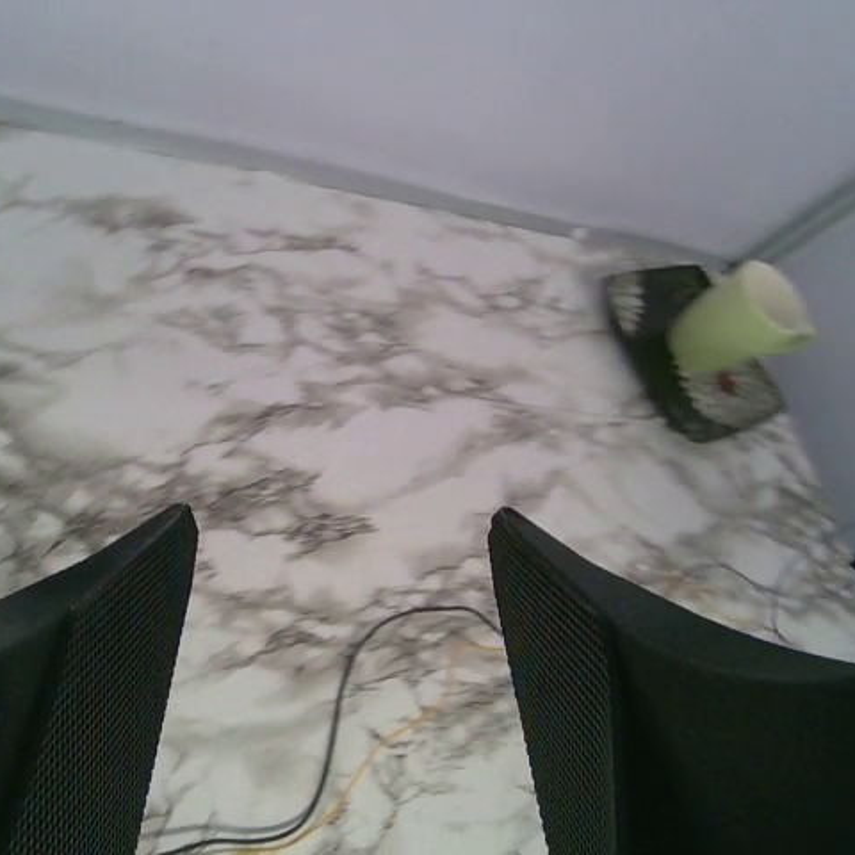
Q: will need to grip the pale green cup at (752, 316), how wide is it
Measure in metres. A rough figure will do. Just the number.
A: 0.08
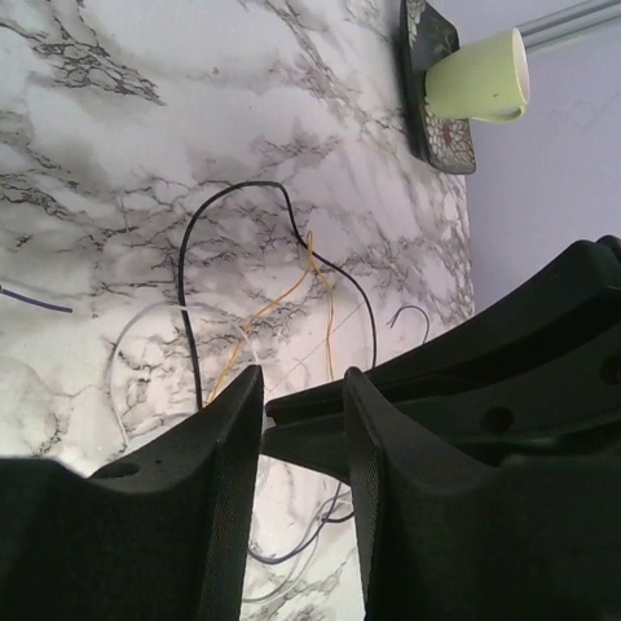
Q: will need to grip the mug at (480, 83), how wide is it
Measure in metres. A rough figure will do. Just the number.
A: 0.08
